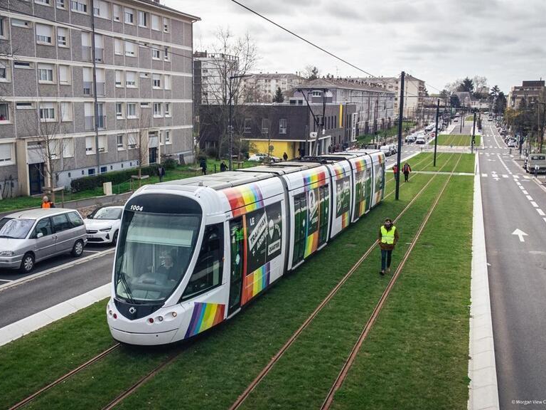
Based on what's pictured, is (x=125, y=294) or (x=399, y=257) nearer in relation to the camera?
(x=125, y=294)

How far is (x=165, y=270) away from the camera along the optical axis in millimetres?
10132

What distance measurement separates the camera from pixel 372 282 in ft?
50.4

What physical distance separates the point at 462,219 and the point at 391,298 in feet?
45.3

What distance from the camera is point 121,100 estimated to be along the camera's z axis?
144 feet

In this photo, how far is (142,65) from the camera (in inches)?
1830

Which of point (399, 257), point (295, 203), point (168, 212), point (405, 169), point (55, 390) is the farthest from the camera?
point (405, 169)

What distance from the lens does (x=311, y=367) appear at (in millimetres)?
9843

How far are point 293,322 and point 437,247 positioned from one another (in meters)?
9.68

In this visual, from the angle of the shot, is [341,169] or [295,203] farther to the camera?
[341,169]

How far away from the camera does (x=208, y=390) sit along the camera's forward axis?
29.3ft

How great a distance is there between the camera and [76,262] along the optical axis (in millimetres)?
18395

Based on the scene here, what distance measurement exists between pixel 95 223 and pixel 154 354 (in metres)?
12.2

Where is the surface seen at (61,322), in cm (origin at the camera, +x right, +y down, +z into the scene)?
(-466, 258, 1202)

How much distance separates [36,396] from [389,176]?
42.1 meters

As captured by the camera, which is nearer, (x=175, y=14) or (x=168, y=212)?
(x=168, y=212)

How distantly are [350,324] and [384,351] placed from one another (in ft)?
4.93

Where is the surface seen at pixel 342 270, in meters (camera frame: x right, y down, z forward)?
(2.06, 1.94, 16.67)

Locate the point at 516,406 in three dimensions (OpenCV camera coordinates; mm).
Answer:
(3829, 3165, 8961)

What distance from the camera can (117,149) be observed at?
44.3m

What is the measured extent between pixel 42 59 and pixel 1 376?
31.4 m

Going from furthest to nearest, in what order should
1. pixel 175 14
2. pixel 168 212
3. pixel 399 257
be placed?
pixel 175 14 > pixel 399 257 > pixel 168 212

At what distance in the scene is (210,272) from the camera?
10555 mm
